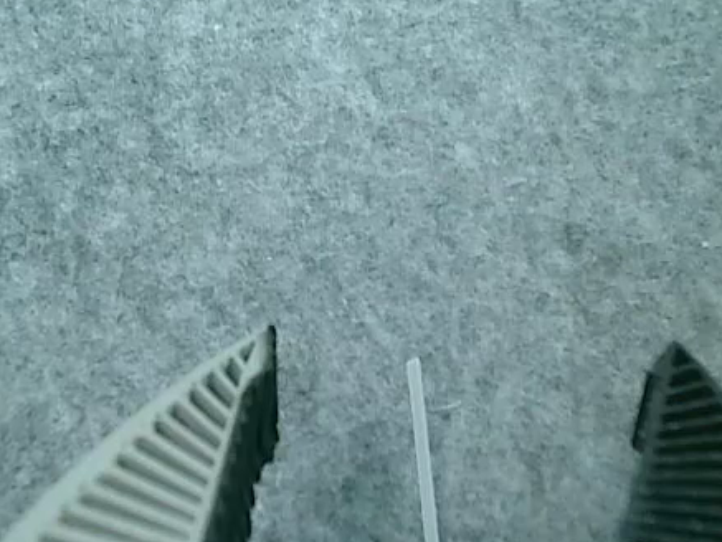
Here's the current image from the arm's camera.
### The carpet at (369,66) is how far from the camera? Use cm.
Around 19.5 cm.

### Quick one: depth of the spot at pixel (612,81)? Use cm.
The spot at pixel (612,81) sits about 19.9 cm away.

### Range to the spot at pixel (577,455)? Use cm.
17.2 cm from the camera.

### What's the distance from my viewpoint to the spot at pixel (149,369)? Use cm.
Estimated at 17.2 cm.

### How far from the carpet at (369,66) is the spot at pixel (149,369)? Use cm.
Straight line: 9.4 cm.

